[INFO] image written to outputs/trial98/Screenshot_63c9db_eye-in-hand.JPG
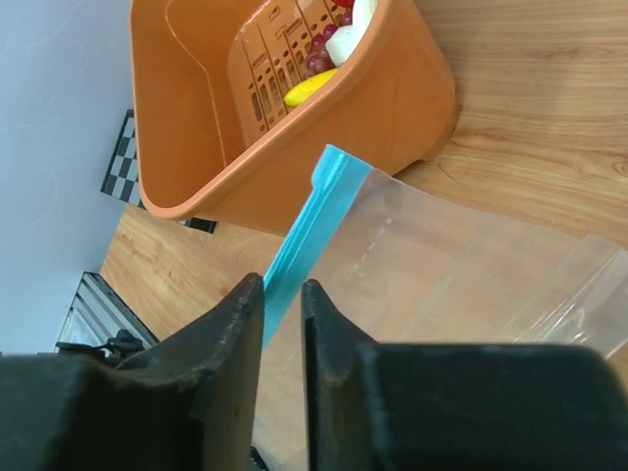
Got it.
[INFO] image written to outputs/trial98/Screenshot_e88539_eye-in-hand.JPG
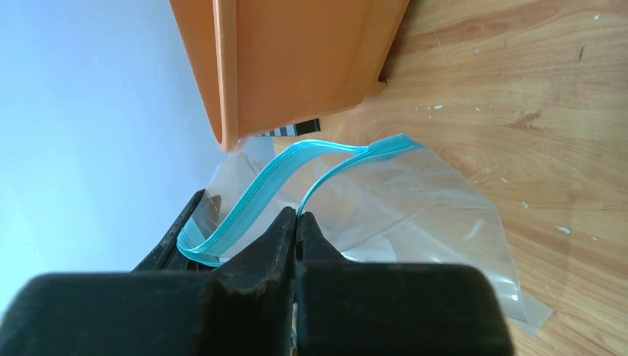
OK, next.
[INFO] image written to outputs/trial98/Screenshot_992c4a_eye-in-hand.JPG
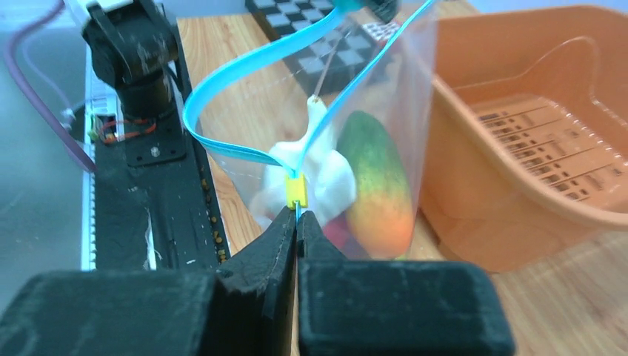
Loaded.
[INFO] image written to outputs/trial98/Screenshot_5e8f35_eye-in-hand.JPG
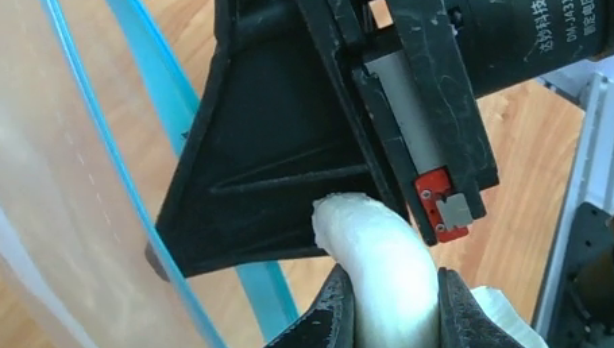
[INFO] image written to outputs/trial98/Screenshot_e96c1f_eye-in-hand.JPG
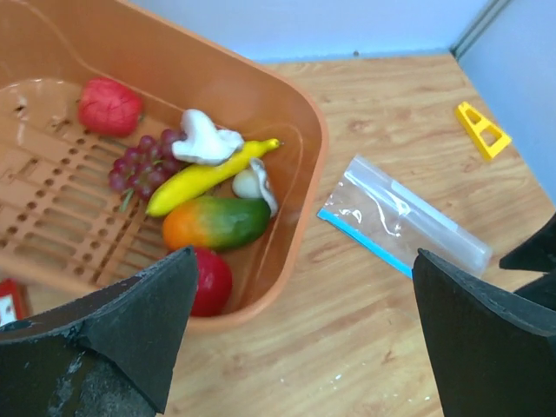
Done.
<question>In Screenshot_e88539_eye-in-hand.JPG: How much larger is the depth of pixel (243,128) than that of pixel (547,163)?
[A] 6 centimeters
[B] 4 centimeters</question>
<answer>[A] 6 centimeters</answer>
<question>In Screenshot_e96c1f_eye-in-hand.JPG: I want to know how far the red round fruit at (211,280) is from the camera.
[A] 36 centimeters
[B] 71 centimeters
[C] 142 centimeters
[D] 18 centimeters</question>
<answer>[A] 36 centimeters</answer>
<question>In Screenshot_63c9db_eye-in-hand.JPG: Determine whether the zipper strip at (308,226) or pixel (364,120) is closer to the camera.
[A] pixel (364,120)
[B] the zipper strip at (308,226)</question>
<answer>[B] the zipper strip at (308,226)</answer>
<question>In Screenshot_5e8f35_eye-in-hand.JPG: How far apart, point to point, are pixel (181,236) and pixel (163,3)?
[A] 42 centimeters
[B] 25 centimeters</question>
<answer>[A] 42 centimeters</answer>
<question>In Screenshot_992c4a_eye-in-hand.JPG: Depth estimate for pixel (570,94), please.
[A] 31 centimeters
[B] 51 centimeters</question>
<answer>[B] 51 centimeters</answer>
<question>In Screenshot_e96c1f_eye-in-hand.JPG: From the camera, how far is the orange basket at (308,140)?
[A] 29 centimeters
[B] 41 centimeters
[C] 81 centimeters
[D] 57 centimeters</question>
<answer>[B] 41 centimeters</answer>
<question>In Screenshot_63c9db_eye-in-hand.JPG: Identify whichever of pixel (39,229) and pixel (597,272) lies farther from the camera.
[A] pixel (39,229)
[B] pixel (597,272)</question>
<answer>[A] pixel (39,229)</answer>
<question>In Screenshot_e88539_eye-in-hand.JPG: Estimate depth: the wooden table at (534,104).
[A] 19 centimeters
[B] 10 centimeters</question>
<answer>[A] 19 centimeters</answer>
